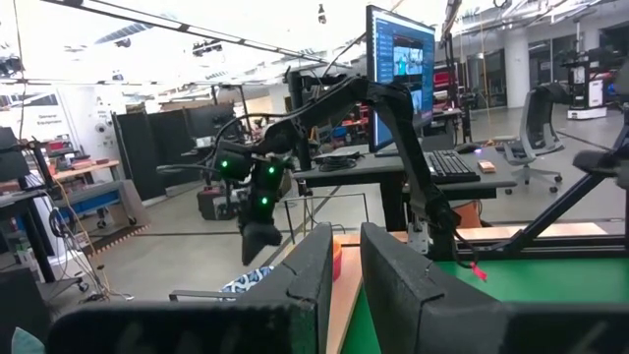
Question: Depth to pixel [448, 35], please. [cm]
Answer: around 438.7cm

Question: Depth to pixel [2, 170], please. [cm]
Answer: around 239.7cm

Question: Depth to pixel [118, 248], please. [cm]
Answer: around 382.5cm

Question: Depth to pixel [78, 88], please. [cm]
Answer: around 492.5cm

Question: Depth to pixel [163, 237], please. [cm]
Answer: around 394.2cm

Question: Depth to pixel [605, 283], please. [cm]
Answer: around 56.0cm

